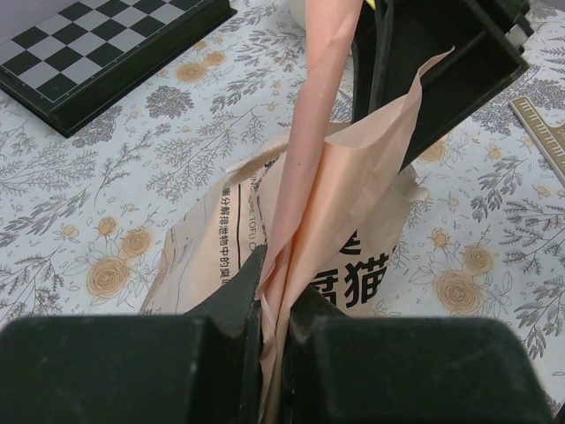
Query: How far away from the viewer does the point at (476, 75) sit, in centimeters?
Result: The camera is 15.3 centimeters from the point at (476, 75).
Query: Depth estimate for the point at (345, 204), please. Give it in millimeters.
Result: 86 millimeters, roughly.
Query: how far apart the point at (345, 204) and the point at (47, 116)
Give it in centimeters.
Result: Just about 41.9 centimeters.
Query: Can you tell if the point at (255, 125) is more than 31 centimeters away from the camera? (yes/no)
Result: yes
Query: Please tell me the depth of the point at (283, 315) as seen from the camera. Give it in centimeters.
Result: The camera is 8.6 centimeters from the point at (283, 315).
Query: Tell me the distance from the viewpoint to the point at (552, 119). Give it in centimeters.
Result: Somewhere near 41.6 centimeters.
